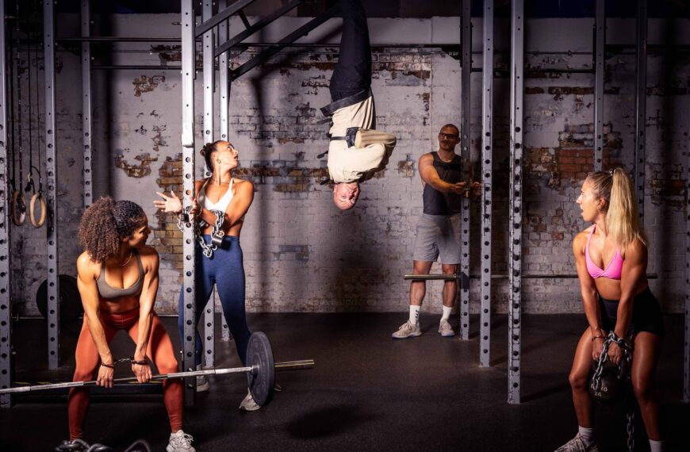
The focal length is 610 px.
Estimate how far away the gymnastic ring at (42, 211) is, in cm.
382.2
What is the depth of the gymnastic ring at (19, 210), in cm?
362.7
